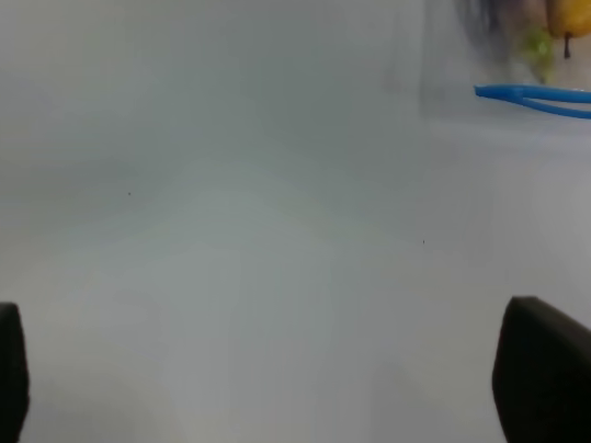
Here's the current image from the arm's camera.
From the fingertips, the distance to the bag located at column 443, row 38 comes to 433mm.
